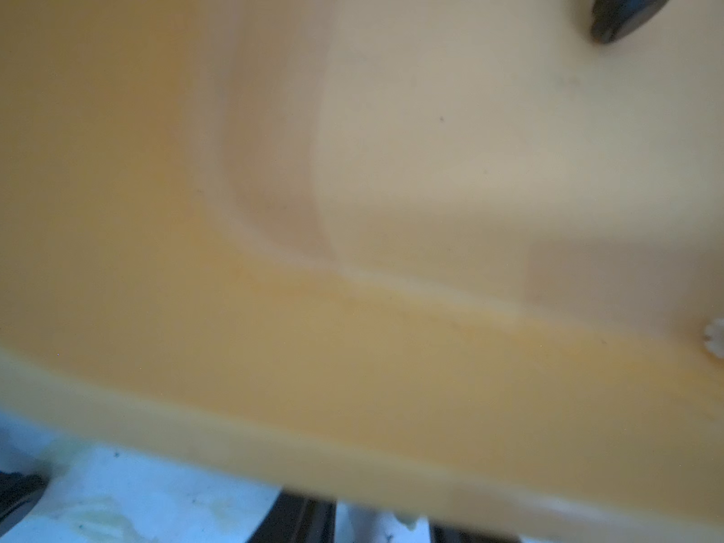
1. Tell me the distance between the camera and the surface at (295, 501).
about 6.6 cm
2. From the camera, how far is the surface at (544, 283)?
about 8.6 cm
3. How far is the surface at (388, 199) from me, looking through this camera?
about 8.7 cm
